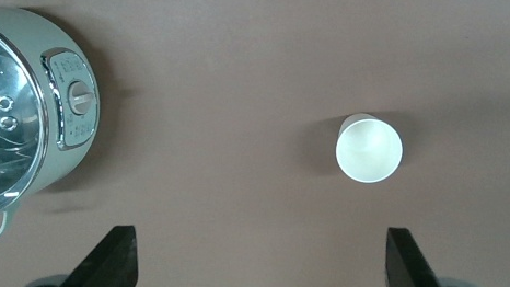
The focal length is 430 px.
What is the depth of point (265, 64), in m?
0.572
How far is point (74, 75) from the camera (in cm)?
50.9
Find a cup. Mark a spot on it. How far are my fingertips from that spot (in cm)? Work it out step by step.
Where the fingertips would meet: at (261, 250), depth ~ 16.4 cm
Cup: at (368, 146), depth ~ 49.3 cm
Forward = object depth - fingertip depth = 49.3 - 16.4 = 32.9 cm
Right of the fingertips ~ 10.3 cm
Down from the fingertips ~ 0.3 cm
Straight-line distance = sqrt(forward**2 + right**2 + down**2) = sqrt(32.9**2 + 10.3**2 + 0.3**2) = 34.5 cm
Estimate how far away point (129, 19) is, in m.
0.572
